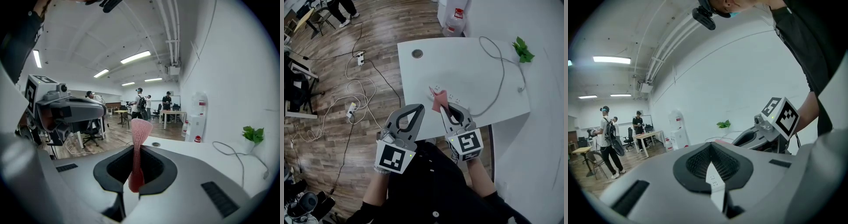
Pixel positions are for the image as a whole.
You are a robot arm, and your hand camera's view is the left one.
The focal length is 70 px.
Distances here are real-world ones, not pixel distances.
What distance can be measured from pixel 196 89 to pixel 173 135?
1.636 meters

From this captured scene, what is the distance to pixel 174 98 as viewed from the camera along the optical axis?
168.93 inches

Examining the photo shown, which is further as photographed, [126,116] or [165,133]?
[126,116]

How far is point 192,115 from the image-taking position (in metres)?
1.176

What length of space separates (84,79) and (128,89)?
3.611 metres

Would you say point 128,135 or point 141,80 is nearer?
point 128,135

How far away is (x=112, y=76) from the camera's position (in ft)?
14.743

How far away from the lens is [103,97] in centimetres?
549.7

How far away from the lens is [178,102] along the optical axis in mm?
4186

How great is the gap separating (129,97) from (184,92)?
439.9 cm

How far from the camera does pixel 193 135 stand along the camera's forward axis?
107.0cm

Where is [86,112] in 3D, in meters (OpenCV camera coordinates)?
(-0.084, -0.001, 0.090)

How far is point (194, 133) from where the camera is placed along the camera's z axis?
1.058 m

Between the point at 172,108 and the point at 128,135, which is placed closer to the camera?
the point at 128,135

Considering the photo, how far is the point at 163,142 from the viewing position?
48.5 cm

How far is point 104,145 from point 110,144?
16.0 centimetres

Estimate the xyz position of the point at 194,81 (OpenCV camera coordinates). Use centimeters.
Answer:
(165.0, -94.4, 155.1)
